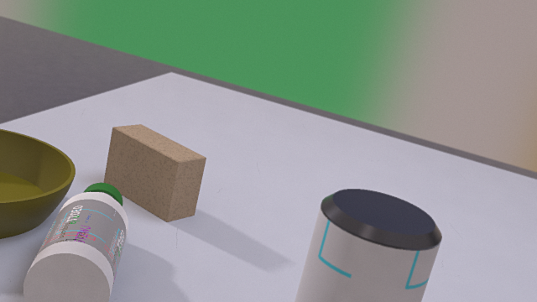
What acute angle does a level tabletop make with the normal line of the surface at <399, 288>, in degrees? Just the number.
0
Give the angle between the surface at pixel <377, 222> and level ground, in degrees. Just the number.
0
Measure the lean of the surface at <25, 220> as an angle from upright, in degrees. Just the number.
25
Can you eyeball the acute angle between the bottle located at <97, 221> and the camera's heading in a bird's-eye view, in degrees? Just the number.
8
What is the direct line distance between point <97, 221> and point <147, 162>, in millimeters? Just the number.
140
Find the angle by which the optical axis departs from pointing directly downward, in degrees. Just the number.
73
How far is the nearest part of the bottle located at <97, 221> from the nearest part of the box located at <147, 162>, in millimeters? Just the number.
48
